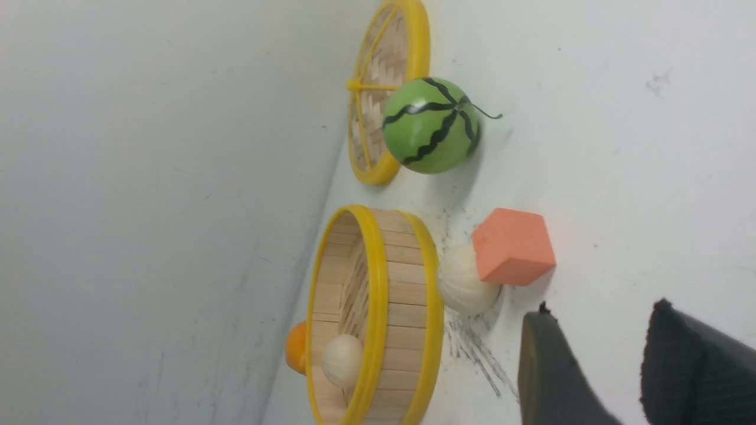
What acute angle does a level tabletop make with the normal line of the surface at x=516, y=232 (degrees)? 0°
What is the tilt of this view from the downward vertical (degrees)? 70°
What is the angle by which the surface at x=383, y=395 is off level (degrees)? 89°
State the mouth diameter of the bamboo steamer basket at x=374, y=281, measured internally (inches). 8.7 inches
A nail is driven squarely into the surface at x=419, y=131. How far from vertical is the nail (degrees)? 53°
